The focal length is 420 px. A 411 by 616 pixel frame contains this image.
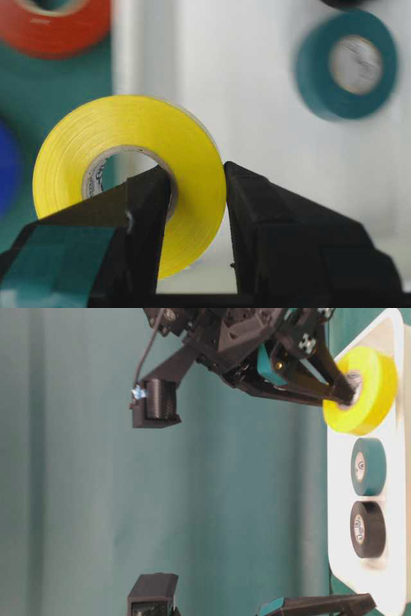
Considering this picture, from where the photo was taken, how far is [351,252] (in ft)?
0.260

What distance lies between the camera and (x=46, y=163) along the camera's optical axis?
13.4cm

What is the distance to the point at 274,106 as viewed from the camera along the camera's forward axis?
10.83 inches

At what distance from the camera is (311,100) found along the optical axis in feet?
0.887

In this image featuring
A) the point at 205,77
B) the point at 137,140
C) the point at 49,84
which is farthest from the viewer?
the point at 205,77

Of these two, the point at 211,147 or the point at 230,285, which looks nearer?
the point at 211,147

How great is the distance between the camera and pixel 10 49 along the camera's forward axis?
0.752 ft

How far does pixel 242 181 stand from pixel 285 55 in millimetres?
176

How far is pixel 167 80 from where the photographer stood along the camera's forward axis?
0.832ft

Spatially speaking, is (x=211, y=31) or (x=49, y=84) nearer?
(x=49, y=84)

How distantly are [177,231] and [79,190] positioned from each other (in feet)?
0.113

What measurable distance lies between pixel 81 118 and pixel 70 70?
12.0 centimetres

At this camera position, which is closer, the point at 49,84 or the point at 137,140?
the point at 137,140

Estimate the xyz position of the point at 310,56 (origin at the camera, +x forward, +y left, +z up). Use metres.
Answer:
(0.262, -0.067, 0.065)

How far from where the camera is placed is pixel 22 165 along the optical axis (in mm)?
231

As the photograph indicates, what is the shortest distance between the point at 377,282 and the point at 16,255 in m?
0.066

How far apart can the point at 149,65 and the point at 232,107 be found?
5.8 centimetres

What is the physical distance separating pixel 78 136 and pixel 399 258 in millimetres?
263

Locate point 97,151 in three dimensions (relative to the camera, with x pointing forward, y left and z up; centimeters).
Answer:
(13.2, 3.4, 0.3)

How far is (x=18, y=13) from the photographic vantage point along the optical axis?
0.698 ft

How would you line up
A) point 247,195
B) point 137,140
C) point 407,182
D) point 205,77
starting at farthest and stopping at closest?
point 407,182, point 205,77, point 137,140, point 247,195

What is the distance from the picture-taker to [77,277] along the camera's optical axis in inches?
3.05

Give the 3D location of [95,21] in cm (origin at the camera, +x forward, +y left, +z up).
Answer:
(22.4, 5.8, 7.5)
